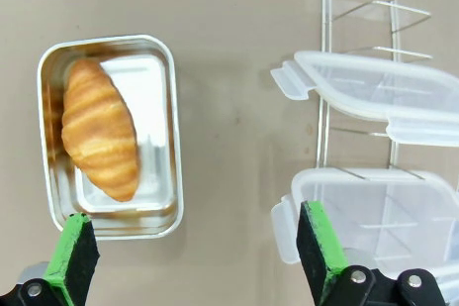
Query: If the croissant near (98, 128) stays put and the lid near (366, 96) is nudged sideways toward it, is the lid nudged left or right?
A) right
B) left
Result: B
Query: Would a person facing the camera see the croissant to the left of the lid?
A) yes
B) no
Result: B
